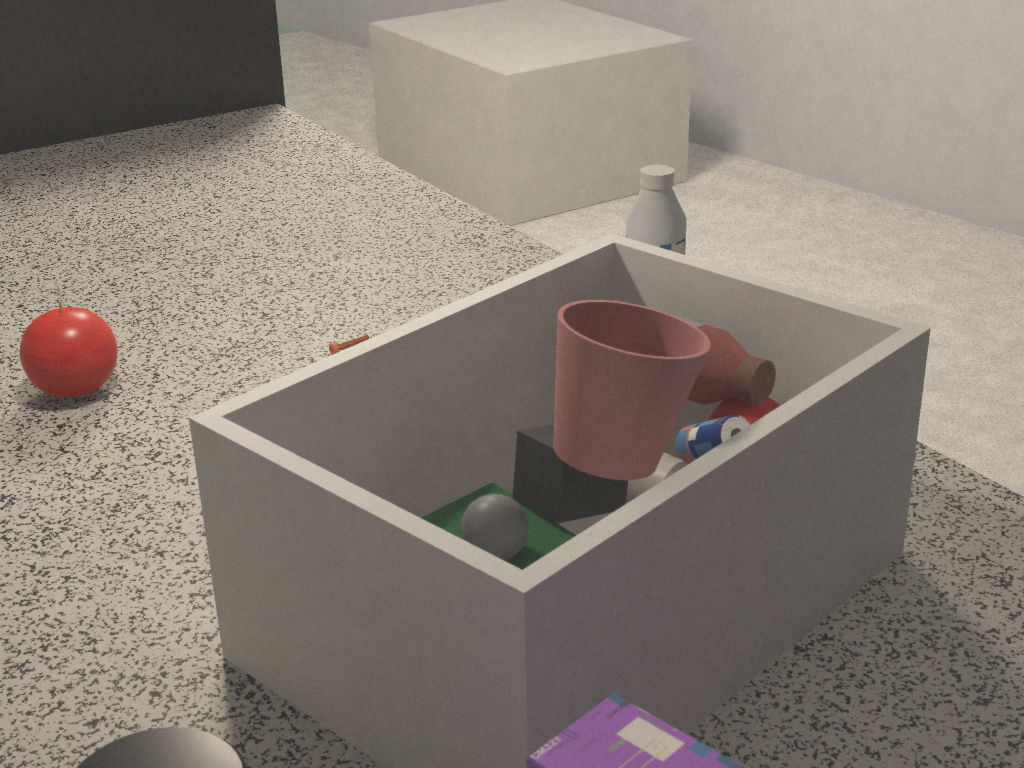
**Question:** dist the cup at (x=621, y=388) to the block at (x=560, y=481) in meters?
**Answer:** 0.090m

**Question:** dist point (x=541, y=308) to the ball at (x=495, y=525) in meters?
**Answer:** 0.227m

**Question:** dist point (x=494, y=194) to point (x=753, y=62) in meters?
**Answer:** 0.878m

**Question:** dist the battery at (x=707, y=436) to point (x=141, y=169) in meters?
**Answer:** 1.095m

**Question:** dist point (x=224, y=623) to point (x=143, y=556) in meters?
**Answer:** 0.147m

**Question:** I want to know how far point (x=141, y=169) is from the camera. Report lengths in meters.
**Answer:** 1.758m

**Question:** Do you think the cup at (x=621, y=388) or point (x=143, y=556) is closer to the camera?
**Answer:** the cup at (x=621, y=388)

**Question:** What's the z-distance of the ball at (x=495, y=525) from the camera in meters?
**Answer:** 0.816m

